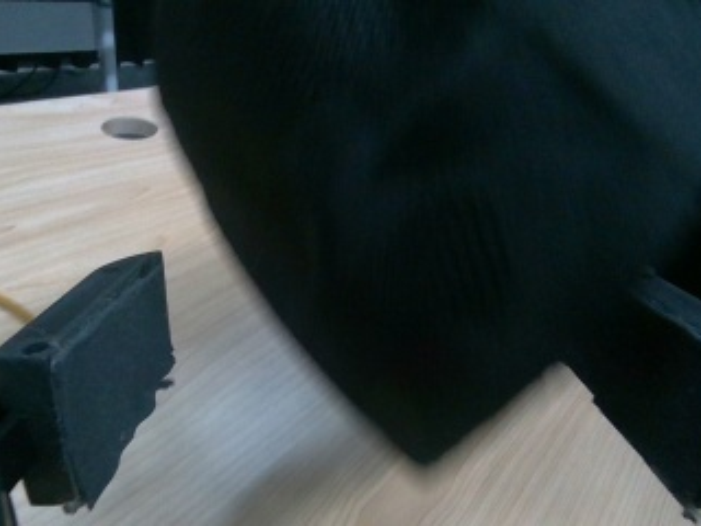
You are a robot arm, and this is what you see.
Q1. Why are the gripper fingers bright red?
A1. The gripper fingers are actually black, not bright red.

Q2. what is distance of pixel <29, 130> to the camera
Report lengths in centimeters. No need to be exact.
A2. 40 centimetres

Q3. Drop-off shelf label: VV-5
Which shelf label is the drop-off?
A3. The drop-off shelf label is VV-5.

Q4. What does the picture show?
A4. A dark piece of fabric hangs between two black gripper fingers above a light wood-grain table with a round hole in it.

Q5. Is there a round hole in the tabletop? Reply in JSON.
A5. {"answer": "yes"}

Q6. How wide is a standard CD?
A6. A standard CD is 12 centimetres across.

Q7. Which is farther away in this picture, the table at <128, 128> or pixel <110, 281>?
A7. the table at <128, 128>

